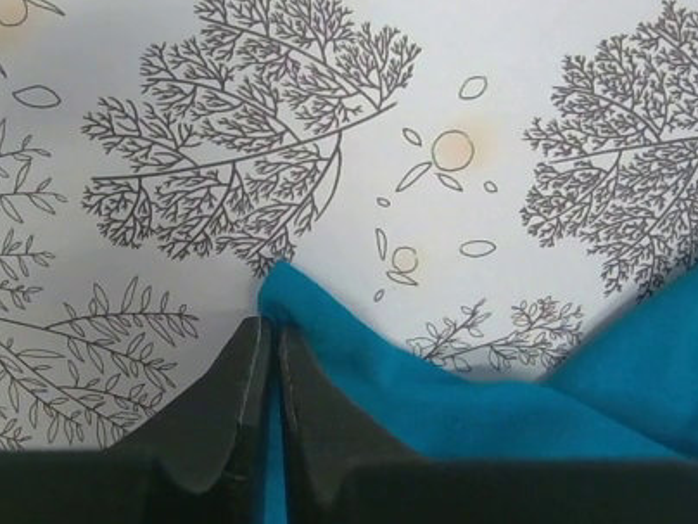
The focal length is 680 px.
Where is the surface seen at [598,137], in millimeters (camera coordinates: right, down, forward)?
(54, -27, 153)

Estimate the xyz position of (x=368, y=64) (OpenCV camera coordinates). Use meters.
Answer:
(0.004, -0.041, 0.142)

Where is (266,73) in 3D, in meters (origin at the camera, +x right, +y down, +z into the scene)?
(-0.017, -0.039, 0.139)

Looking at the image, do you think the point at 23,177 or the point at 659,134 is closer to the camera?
the point at 23,177

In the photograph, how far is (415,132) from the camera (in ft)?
0.48

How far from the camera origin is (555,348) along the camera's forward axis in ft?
0.54

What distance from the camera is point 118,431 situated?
0.15 meters

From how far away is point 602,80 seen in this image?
0.15 metres

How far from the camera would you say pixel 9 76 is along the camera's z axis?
13.0cm

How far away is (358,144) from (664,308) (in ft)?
0.26

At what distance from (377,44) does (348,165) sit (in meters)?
0.03

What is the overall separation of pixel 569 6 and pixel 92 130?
10.3 centimetres

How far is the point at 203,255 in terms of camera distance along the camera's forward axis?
0.14 meters

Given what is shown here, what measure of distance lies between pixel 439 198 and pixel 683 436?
0.278 feet

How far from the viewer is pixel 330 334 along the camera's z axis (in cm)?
14.9

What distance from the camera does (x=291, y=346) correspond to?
0.408ft

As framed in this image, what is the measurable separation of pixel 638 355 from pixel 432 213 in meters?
0.06

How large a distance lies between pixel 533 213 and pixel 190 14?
0.09 m

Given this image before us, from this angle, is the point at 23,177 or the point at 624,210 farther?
the point at 624,210

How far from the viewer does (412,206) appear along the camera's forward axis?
0.15 meters
